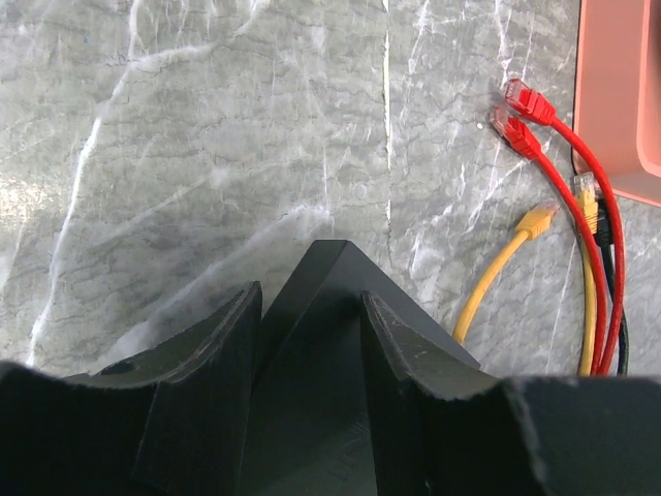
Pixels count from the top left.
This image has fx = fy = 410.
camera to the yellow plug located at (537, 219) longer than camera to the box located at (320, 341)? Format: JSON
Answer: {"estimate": true}
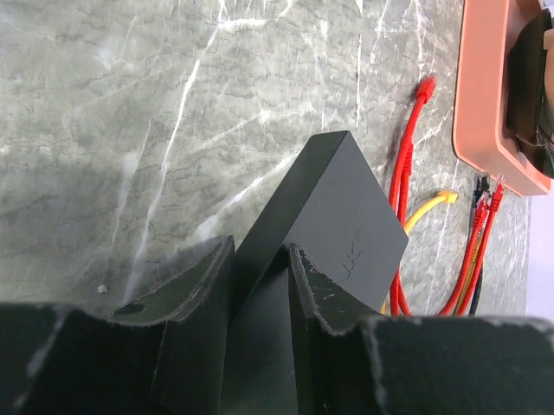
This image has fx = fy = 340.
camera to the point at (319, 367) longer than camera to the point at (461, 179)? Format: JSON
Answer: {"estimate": false}
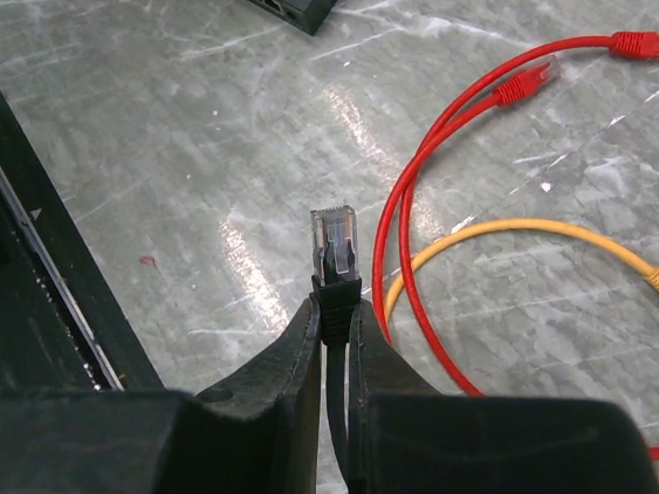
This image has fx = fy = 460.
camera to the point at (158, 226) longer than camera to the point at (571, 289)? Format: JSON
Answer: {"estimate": true}
